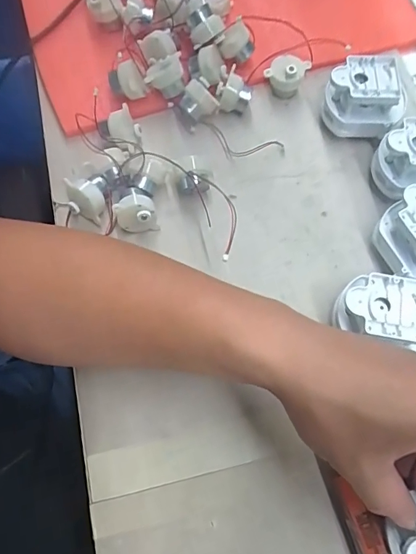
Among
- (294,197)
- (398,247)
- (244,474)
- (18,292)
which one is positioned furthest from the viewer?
(294,197)

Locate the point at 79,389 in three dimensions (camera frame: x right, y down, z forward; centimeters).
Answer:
(-9.3, 8.2, 30.6)

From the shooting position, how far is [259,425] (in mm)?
298

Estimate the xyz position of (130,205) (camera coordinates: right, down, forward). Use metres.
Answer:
(-0.060, -0.056, 0.333)

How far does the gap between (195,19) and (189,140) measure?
102 millimetres

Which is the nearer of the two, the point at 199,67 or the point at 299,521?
the point at 299,521

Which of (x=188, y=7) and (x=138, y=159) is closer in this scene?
(x=138, y=159)

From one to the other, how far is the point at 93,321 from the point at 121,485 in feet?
0.407

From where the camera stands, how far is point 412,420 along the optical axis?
19.4 cm

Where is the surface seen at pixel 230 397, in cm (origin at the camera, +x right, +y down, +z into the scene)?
(1.6, 8.9, 30.6)

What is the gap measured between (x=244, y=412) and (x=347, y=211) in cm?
19.0

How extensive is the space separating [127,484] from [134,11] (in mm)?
398

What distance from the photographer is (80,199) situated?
341 millimetres

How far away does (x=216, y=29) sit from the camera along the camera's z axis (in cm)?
37.1

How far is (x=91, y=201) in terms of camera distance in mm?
340

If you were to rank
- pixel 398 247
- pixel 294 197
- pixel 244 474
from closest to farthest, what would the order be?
1. pixel 244 474
2. pixel 398 247
3. pixel 294 197

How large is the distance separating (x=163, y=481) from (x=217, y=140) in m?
0.284

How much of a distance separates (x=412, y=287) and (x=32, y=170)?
2.264 ft

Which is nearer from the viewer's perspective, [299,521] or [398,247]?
[299,521]

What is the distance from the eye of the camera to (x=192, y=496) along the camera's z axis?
0.286 meters

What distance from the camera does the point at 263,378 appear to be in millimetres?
213

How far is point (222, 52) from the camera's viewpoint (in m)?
0.386

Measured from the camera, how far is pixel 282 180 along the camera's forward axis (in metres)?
0.370
